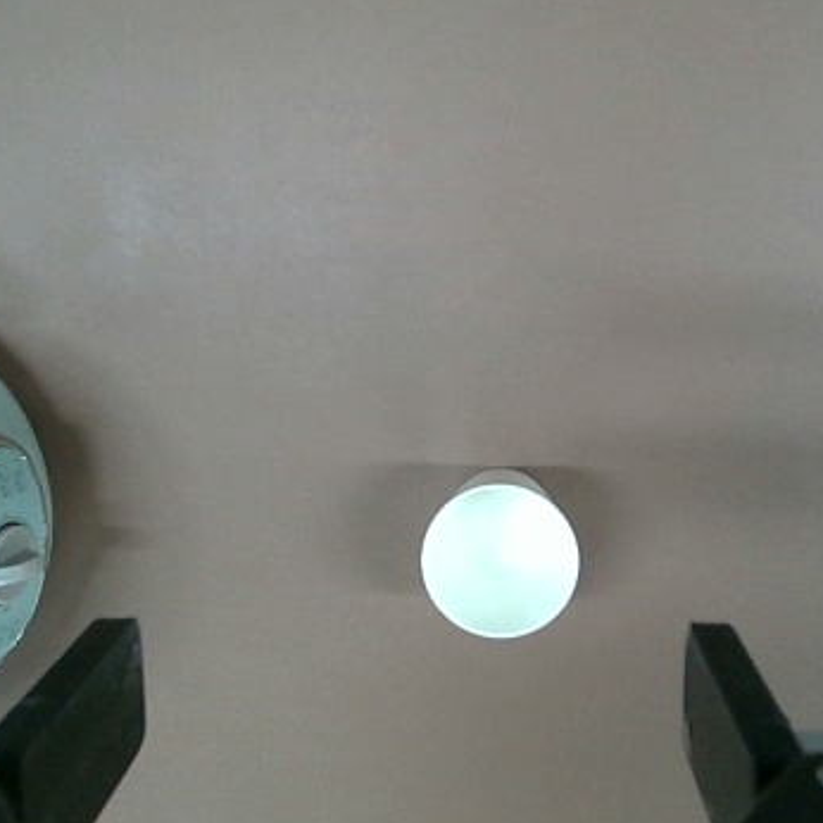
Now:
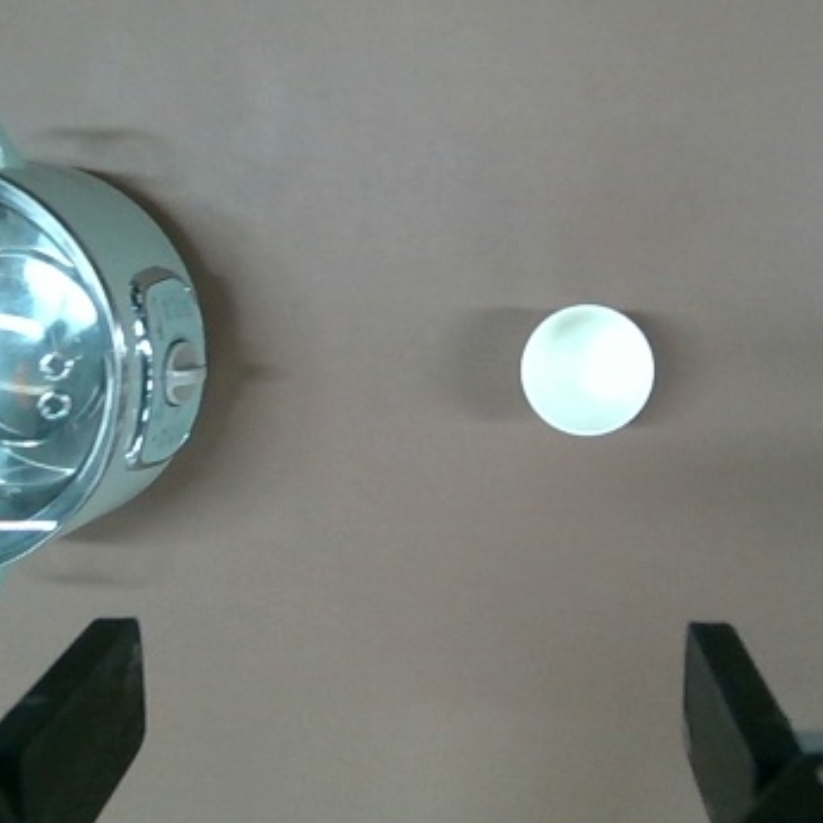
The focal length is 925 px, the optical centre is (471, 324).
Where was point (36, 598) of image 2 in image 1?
out of view
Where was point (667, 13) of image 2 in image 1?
[595, 122]
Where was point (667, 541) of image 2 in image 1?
[600, 730]
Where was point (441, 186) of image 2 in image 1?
[333, 321]
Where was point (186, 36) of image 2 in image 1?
[31, 143]
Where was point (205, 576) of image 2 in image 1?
hidden
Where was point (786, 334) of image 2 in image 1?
[735, 492]
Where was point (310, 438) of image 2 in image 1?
[182, 614]
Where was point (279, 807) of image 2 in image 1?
out of view
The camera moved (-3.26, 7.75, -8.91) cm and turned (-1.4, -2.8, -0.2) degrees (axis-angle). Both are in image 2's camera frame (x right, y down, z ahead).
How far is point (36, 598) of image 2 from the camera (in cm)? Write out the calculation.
Same point in image 1: out of view, so can't triangulate
Depth by eye ≈ 67.2 cm
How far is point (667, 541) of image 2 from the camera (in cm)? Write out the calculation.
Same point in image 1: (600, 730)
Lens distortion: small
Without the rotation = (600, 730) rotated by (1.4, 2.8, 0.2) degrees = (643, 707)
Disparity in y = 707 − 541 = 166 px
Pixels from centre = 707 − 324 = 383 px
Depth = (focal length × move down − pixels from centre × move ahead) / disparity = (925 × 7.75 − 383 × (-8.91)) / 166 = (7168.75 − (-3412.53)) / 166 = 10581.28 / 166 = 63.7 cm
